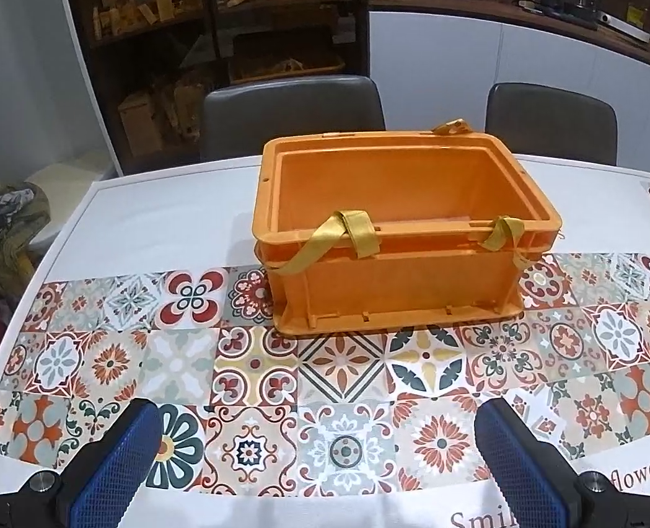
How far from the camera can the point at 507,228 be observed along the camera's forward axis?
11.86 inches

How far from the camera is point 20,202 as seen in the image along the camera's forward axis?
103.6 centimetres

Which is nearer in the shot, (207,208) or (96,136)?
(207,208)

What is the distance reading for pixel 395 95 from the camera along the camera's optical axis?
1.003m

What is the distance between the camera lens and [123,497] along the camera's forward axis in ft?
0.248

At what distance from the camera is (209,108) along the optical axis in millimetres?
701

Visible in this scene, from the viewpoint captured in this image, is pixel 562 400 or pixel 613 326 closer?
pixel 562 400

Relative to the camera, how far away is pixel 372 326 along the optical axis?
0.400 metres

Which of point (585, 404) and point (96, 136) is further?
point (96, 136)

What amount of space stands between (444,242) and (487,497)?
0.782 feet

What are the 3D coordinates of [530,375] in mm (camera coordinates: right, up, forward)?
(226, -117, 360)

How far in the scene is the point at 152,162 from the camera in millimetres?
1232

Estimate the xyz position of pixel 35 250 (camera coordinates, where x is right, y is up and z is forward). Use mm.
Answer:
(-967, 66, 1009)

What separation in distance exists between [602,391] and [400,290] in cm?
27.1

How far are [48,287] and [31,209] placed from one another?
33.55 inches

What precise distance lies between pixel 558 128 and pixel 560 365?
574 millimetres

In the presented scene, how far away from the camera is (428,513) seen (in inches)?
10.70

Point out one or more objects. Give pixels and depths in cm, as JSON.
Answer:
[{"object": "orange plastic crate", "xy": [398, 276], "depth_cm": 35.8}]
